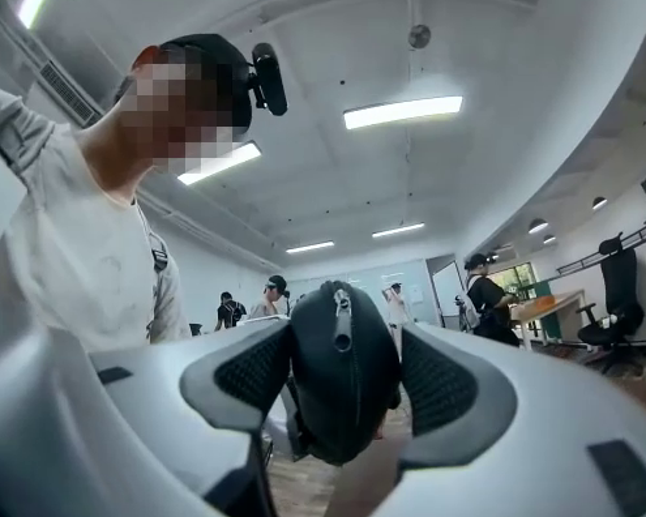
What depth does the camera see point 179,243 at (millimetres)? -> approximately 3402 mm
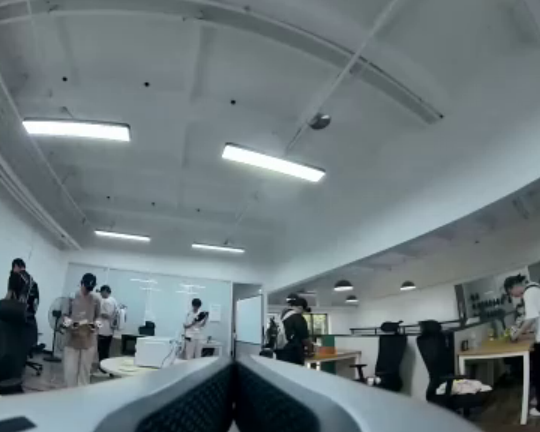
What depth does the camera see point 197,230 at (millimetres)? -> approximately 5894 mm
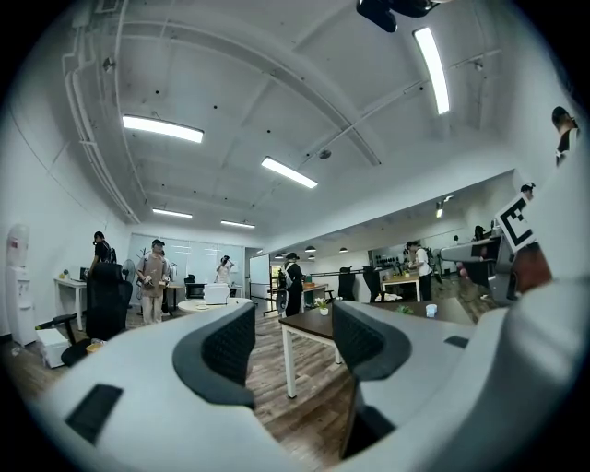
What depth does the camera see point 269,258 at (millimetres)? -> approximately 3933 mm
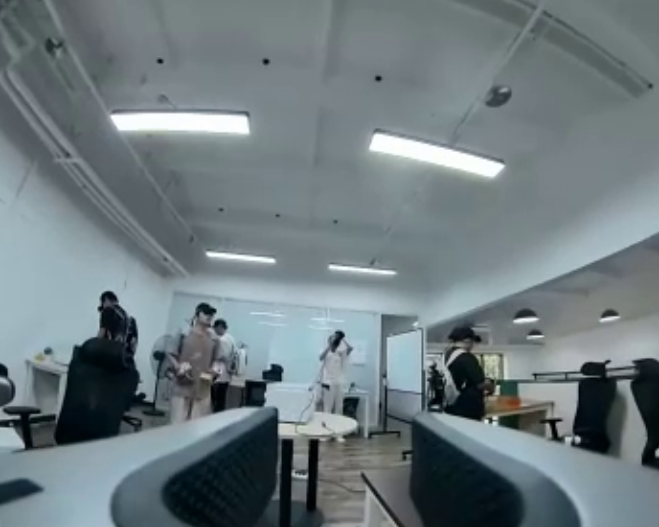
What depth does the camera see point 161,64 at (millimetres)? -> approximately 2329 mm
